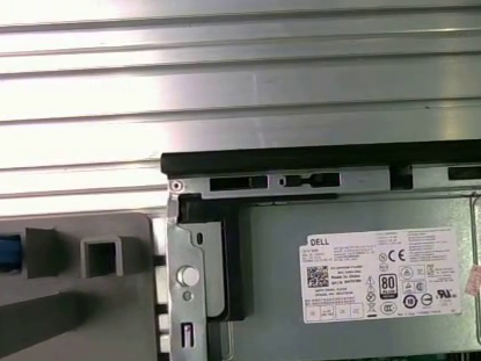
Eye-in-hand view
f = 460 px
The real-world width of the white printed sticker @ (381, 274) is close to 4cm.
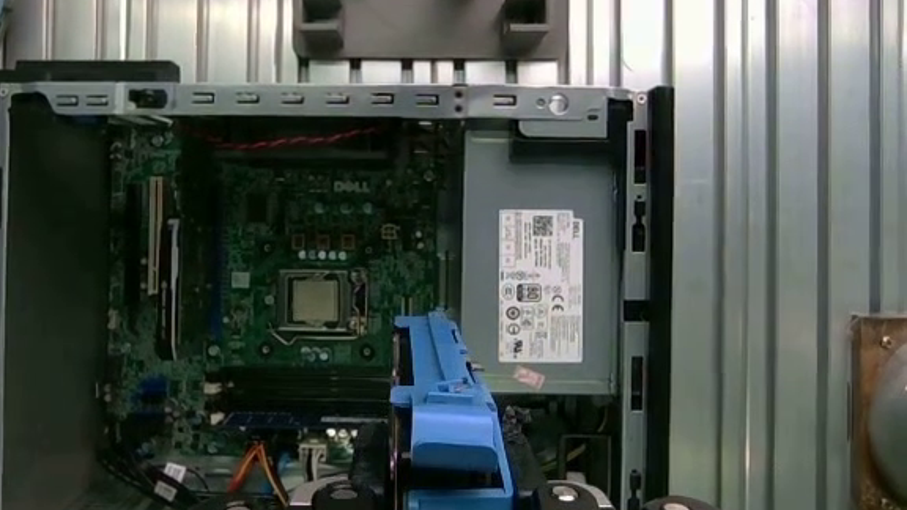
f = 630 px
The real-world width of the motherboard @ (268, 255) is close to 25cm.
